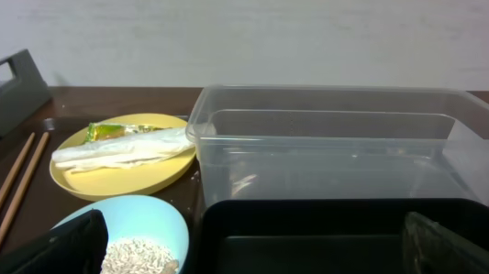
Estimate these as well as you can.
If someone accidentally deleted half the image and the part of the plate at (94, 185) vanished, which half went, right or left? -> left
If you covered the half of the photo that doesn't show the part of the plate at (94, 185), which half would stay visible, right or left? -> left
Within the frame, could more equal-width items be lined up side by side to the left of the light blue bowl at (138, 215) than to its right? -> no
